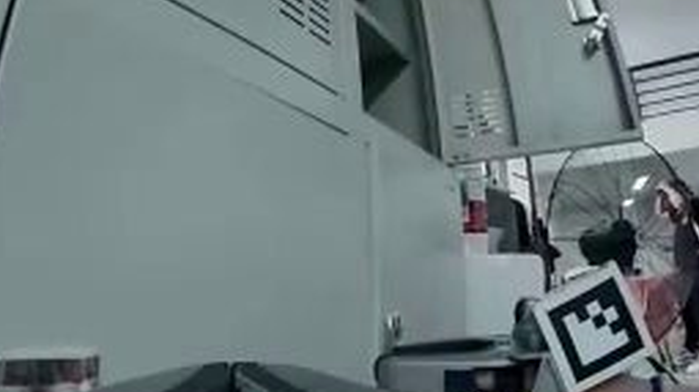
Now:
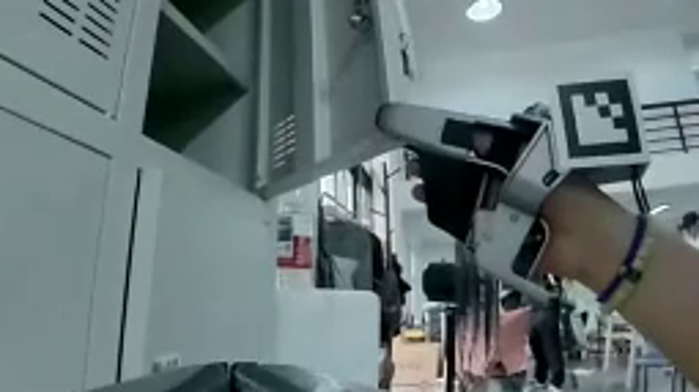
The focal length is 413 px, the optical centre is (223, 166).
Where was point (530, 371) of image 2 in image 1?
[679, 340]
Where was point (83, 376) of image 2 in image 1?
[348, 337]
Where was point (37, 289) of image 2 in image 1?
[316, 258]
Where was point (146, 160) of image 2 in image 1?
[370, 135]
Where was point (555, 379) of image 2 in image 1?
out of view
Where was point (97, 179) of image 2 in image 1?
[342, 156]
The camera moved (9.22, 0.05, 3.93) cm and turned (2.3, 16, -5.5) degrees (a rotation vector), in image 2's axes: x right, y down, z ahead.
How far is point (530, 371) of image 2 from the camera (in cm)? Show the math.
Match in image 1: (679, 340)
Lens distortion: too large to triangulate
Estimated depth ≈ 289.6 cm
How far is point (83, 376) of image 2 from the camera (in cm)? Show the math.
Match in image 1: (348, 337)
Lens distortion: too large to triangulate
Estimated depth ≈ 25.5 cm
